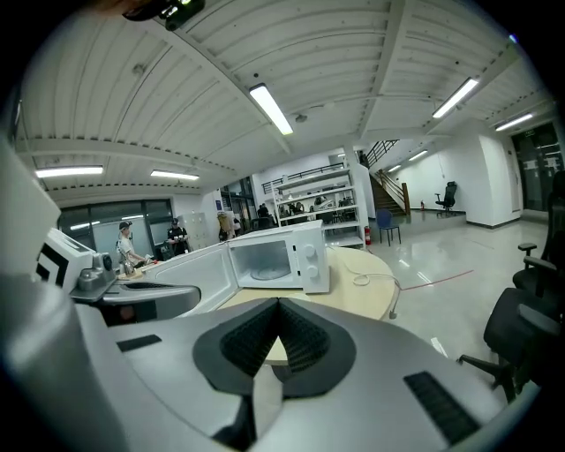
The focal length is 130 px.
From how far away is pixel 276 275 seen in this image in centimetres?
61.8

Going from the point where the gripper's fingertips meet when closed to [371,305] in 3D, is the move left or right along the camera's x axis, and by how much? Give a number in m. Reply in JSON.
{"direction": "right", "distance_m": 0.297}

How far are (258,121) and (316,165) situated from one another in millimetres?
3310

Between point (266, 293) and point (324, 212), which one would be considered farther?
point (324, 212)

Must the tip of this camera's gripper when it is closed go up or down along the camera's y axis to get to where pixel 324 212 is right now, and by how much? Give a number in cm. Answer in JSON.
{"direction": "up", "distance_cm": 52.1}

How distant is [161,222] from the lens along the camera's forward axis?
3.484 m

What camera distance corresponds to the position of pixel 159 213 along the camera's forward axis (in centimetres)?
341.4

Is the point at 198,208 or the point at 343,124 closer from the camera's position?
the point at 343,124

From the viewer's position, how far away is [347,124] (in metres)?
2.375

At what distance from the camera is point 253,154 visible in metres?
3.324

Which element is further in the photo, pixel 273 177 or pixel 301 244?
pixel 273 177

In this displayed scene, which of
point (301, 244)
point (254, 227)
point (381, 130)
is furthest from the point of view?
point (381, 130)

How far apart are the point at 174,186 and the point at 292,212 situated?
13.106 ft

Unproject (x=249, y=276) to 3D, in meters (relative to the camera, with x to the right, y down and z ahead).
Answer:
(-0.157, 0.228, 0.668)

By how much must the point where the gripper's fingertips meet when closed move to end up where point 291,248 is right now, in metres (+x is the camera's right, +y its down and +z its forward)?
(0.053, 0.007, 0.399)

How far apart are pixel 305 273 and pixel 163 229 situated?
4.911m

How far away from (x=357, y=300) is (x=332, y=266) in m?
0.318

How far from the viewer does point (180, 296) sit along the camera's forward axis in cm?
11.5

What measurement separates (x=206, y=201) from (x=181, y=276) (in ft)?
17.060

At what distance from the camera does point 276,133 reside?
2308 mm

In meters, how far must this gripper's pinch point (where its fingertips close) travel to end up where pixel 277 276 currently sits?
0.516

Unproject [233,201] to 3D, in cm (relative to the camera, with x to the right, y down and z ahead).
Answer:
(-190.8, -129.1, 529.6)

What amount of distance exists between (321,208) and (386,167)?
12.362 ft

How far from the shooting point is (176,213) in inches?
142.42

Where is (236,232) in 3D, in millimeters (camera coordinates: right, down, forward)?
(-1837, -11, 5504)

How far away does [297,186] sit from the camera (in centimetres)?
352.2

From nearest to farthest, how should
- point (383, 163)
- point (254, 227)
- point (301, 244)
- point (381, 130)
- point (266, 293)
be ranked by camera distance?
point (301, 244) → point (266, 293) → point (254, 227) → point (381, 130) → point (383, 163)
